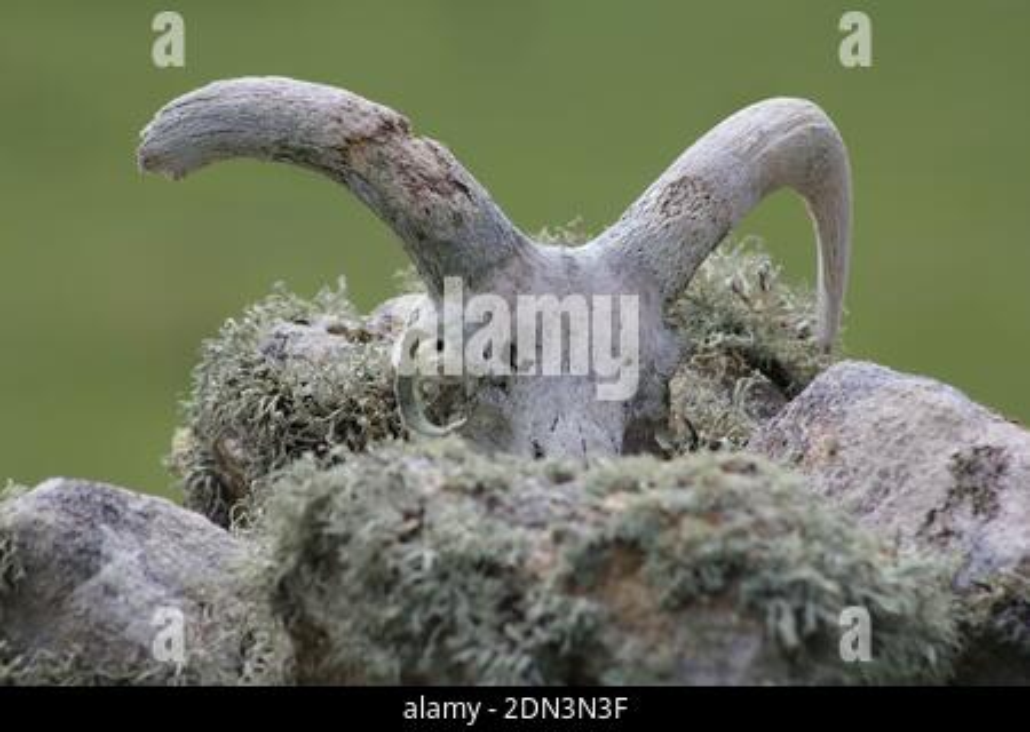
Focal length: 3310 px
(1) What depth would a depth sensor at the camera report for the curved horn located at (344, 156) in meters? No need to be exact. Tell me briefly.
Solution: It's 1.8 meters away.
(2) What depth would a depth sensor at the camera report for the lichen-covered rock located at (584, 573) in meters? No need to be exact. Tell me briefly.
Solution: It's 1.5 meters away.
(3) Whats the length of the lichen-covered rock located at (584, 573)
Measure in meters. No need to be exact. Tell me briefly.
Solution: Somewhere around 0.3 meters.
